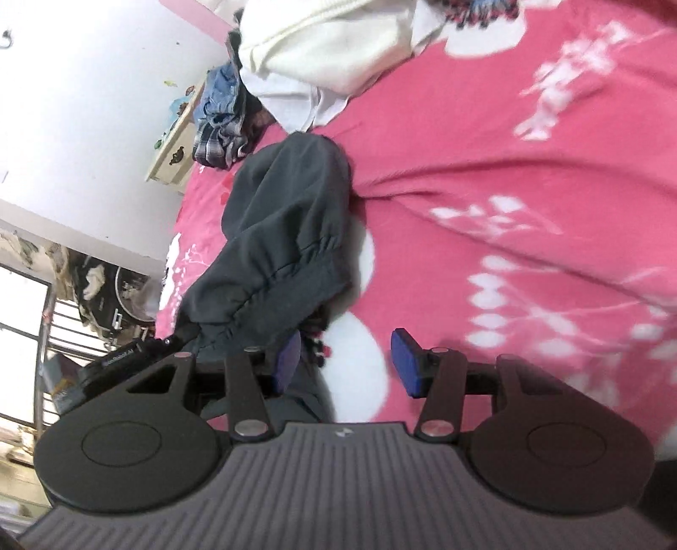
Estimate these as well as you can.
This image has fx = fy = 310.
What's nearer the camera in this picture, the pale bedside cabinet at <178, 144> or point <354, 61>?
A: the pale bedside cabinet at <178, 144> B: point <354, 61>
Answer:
B
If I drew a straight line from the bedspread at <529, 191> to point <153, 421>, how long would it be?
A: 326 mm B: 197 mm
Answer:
B
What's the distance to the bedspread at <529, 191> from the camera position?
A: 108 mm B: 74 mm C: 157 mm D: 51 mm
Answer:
C
